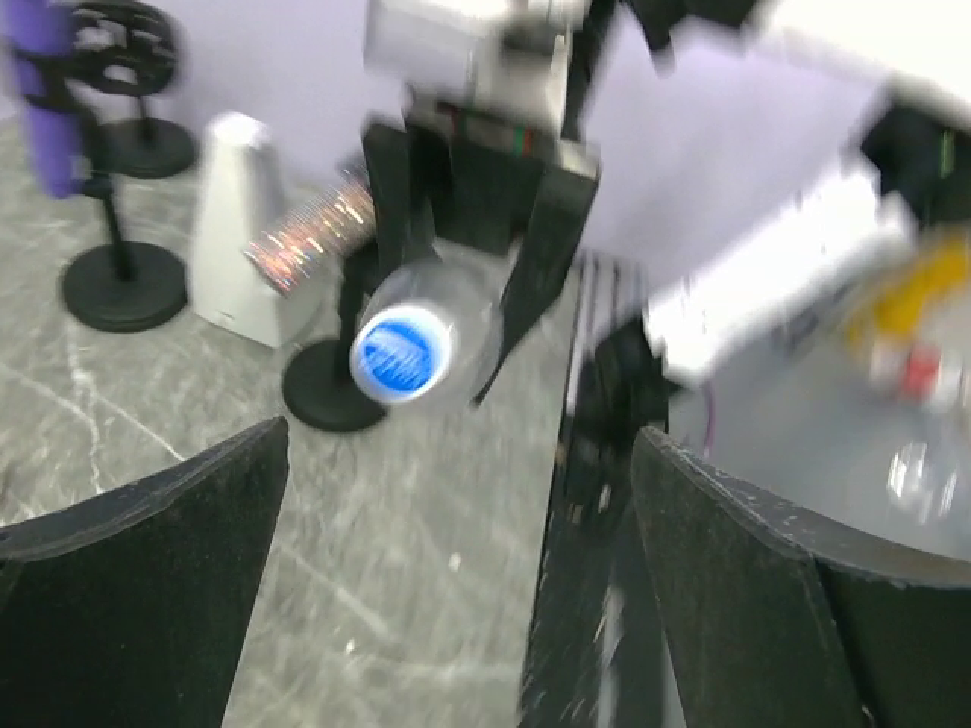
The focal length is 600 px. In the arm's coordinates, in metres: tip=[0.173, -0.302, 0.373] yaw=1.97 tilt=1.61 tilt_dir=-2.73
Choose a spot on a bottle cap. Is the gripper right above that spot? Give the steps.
Bottle cap: at (402, 348)
Spot straight below the gripper: (350, 726)
Error right in the picture: about -0.016 m (measured in the arm's xy plane; from this camera angle, the point appears right of the landing spot)
Error up in the picture: about 0.042 m
Picture right, in the arm's axes = (cos(yaw), sin(yaw)) = (cos(1.97), sin(1.97)) = (-0.389, 0.921)
Picture up, in the arm's axes = (-sin(yaw), cos(yaw)) = (-0.921, -0.389)
Move = error right * picture right + error up * picture up = -0.016 * (-0.389, 0.921) + 0.042 * (-0.921, -0.389) = (-0.032, -0.031) m
New position = tip + move = (0.173, -0.302) + (-0.032, -0.031) = (0.141, -0.333) m
Length of the move = sqrt((-0.032)^2 + (-0.031)^2) = 0.045 m
Lined up (within 0.02 m)? 0.045 >= 0.02, so no
